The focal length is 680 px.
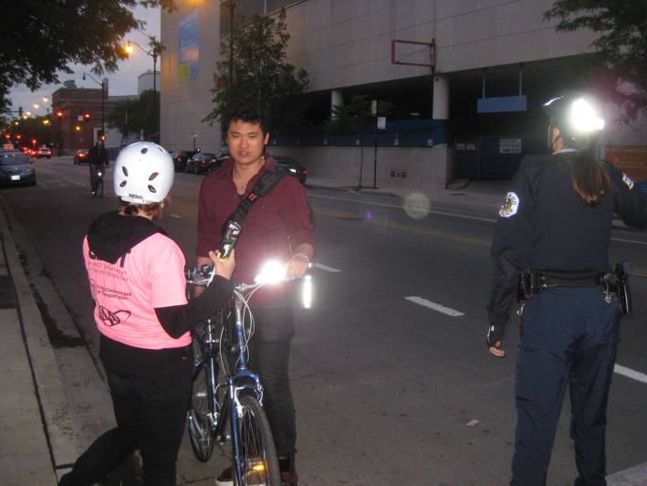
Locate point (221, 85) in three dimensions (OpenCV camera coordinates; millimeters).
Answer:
(-6522, -10045, 43254)

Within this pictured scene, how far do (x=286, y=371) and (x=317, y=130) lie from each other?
39161mm

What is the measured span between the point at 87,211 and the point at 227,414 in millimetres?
16364

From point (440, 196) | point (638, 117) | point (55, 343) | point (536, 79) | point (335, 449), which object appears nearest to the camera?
point (335, 449)

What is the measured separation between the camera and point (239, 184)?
3.57 metres

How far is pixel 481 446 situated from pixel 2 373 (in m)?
3.57

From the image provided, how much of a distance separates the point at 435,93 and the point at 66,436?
1172 inches

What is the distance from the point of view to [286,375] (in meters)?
3.39

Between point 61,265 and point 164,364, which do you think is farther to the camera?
point 61,265

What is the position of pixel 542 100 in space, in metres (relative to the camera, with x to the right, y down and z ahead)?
(12.03, -7.84, 37.21)

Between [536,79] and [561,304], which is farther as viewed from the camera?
[536,79]

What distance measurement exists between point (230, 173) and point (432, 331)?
3.85 meters

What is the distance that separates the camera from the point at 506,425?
4.59 meters

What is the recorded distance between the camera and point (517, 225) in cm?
299

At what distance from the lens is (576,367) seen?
302 cm

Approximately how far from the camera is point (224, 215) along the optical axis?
3530 mm

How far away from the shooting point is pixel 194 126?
58820 millimetres

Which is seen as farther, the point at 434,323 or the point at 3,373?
the point at 434,323

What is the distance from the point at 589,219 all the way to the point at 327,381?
120 inches

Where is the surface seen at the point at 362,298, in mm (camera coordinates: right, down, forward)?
(482, 678, 8320)

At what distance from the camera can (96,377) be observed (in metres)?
5.54

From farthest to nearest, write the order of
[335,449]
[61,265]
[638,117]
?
[638,117]
[61,265]
[335,449]

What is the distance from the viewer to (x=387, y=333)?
677cm
